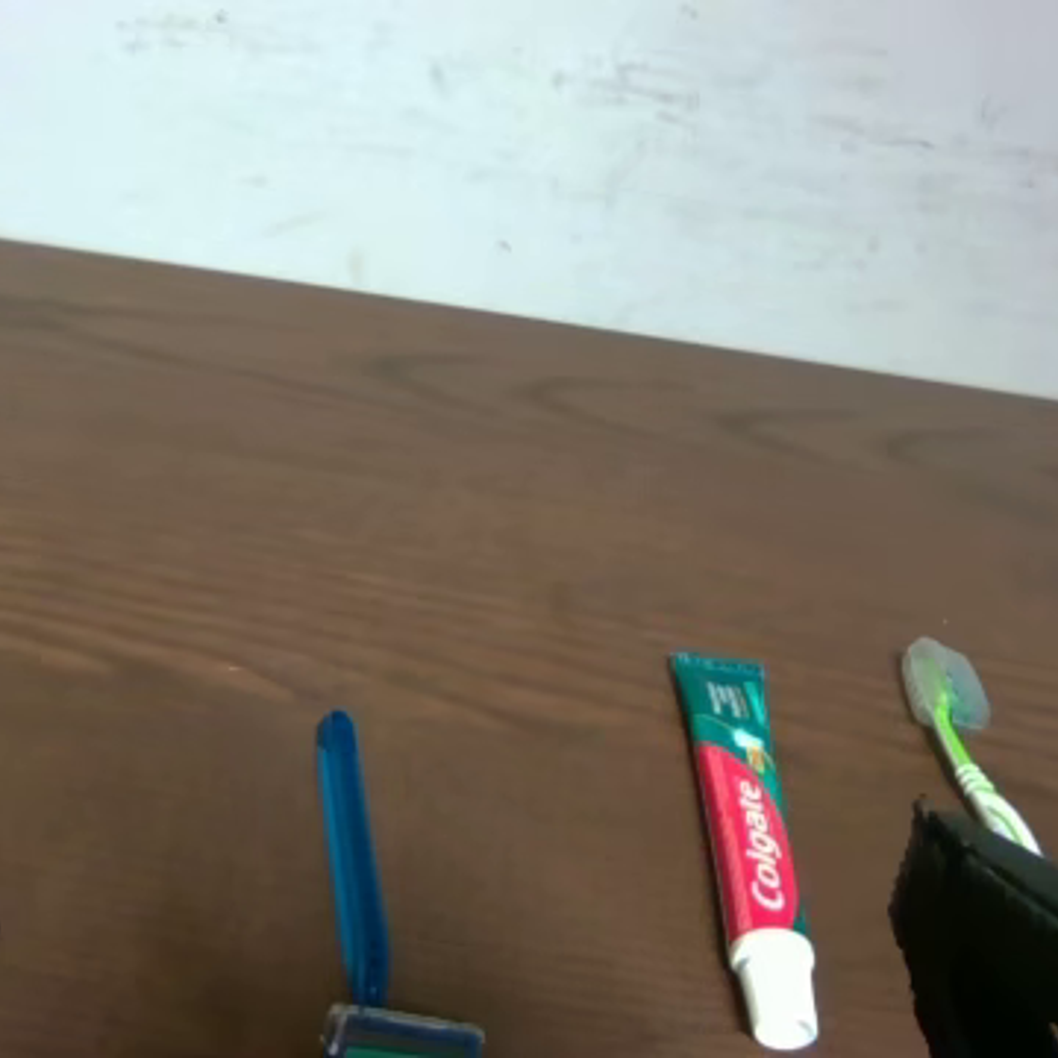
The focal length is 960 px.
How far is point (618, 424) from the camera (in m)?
0.507
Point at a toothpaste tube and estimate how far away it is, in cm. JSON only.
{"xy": [721, 686], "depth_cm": 33.8}
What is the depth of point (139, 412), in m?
0.451
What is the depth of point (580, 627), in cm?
37.1
